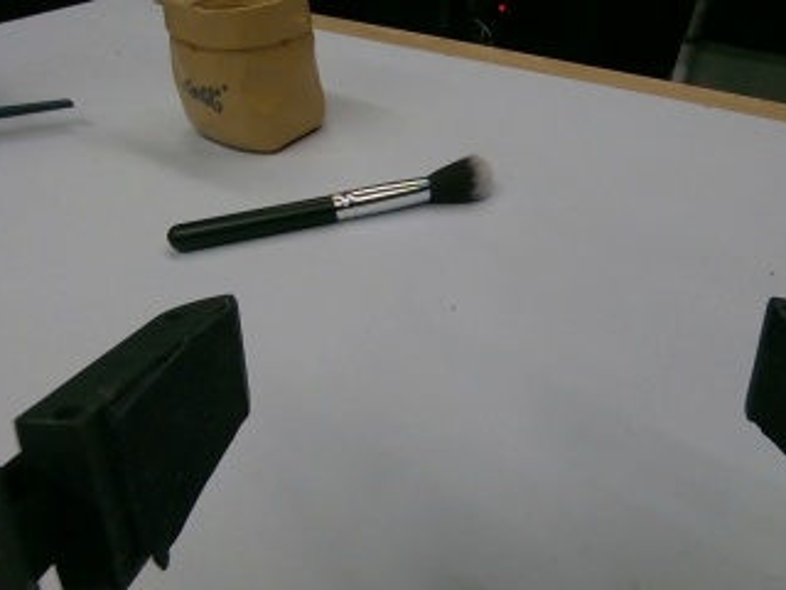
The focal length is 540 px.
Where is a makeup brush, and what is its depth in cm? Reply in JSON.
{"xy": [458, 183], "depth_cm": 25.6}
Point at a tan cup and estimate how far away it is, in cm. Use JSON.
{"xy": [244, 70], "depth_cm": 27.4}
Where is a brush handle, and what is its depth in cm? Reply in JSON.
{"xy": [244, 227], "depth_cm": 23.9}
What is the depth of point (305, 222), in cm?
24.6
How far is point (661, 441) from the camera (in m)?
0.17
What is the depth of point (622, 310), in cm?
21.0
